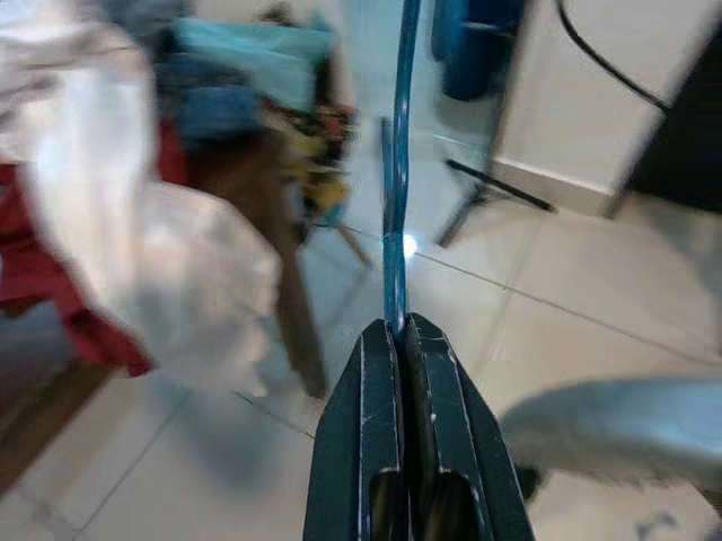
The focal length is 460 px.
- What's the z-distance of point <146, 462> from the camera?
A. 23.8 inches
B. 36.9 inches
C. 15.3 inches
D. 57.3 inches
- B.
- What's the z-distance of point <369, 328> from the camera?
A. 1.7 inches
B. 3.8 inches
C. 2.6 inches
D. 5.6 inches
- B.
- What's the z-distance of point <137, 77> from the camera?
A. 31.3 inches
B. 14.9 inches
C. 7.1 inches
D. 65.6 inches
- B.
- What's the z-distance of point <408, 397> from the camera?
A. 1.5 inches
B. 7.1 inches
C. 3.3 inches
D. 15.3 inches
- C.
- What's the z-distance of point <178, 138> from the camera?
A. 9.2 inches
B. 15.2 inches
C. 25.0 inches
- B.
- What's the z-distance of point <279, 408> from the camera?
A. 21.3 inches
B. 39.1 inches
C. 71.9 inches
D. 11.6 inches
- B.
